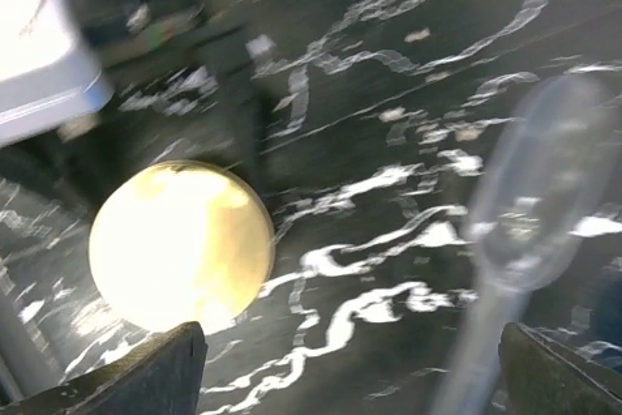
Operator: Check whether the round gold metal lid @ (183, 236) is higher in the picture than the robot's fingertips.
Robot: Yes.
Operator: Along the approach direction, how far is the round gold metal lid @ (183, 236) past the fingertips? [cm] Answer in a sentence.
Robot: Measured along the approach axis, the fingertips are short of the round gold metal lid @ (183, 236) by 8.6cm.
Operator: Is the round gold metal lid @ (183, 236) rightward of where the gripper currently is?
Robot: no
